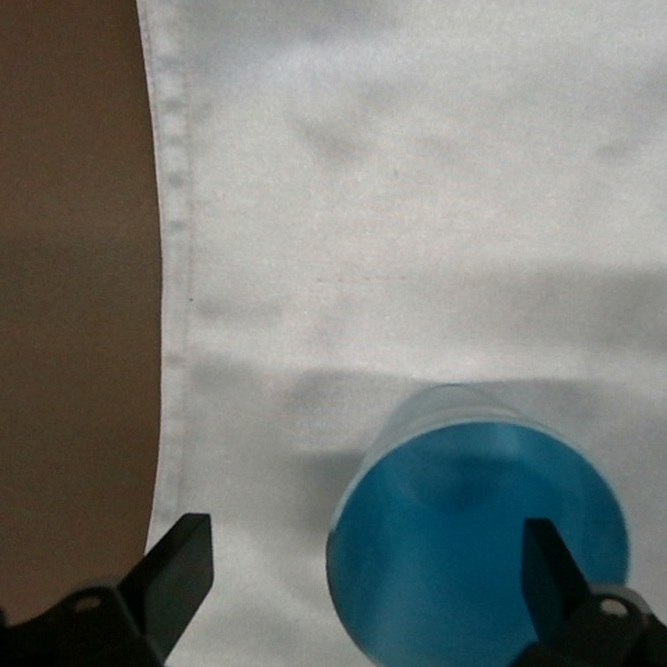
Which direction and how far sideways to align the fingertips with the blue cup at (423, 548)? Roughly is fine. 0.02 metres to the right
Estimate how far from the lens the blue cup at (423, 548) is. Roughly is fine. approximately 0.19 metres
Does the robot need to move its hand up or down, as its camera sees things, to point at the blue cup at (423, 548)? down
